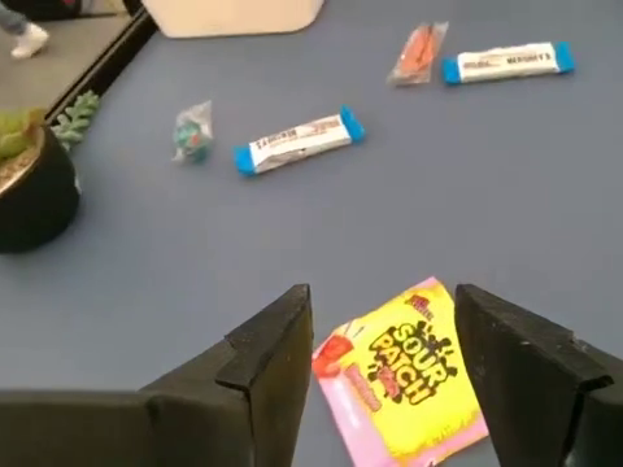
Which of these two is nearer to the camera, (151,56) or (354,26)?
(354,26)

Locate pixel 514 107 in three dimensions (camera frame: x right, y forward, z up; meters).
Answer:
(0.144, 0.288, 0.090)

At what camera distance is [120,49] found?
0.452 m

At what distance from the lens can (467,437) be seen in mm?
172

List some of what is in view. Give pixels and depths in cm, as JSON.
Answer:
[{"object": "yellow packet", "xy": [401, 378], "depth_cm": 19.1}]

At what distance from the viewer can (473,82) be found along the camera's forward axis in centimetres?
31.3

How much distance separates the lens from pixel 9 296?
295 millimetres

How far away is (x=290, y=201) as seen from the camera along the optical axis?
285 mm

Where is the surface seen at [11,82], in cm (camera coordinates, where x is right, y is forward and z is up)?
(-166.9, 248.0, 84.3)

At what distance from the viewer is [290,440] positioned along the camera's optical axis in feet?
0.273

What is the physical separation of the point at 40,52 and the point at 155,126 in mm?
2869

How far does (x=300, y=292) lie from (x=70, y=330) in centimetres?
22.4

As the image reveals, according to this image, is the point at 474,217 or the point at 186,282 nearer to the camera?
the point at 474,217

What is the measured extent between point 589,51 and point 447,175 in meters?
0.165

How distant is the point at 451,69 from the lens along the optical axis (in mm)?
319

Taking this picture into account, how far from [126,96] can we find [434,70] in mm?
289

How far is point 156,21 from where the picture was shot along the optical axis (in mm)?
457

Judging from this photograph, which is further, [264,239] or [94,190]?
[94,190]
